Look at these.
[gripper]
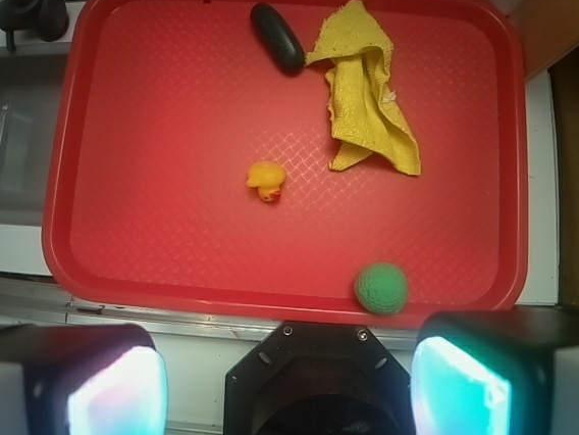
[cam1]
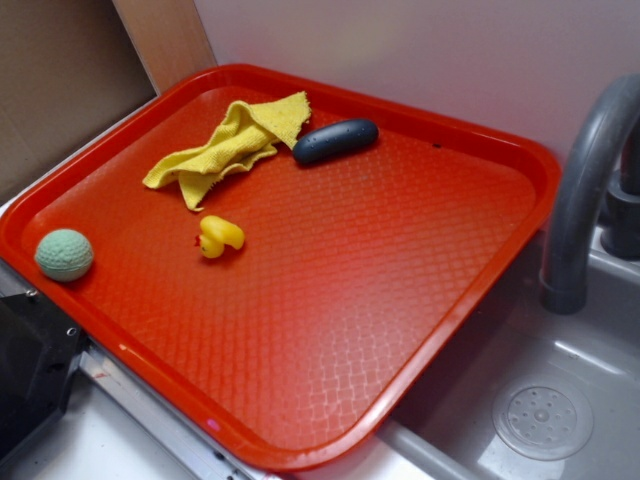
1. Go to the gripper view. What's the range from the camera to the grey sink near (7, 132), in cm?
30.3 cm
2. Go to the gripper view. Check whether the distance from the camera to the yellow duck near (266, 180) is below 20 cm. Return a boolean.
false
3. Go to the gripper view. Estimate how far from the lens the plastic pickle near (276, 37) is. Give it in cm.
29.2 cm
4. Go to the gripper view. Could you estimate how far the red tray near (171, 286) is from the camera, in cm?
28.5 cm
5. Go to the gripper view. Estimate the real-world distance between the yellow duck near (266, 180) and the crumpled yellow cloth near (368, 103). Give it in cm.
11.1 cm
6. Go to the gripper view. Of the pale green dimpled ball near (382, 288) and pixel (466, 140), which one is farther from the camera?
pixel (466, 140)
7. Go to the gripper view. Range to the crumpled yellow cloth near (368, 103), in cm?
29.1 cm
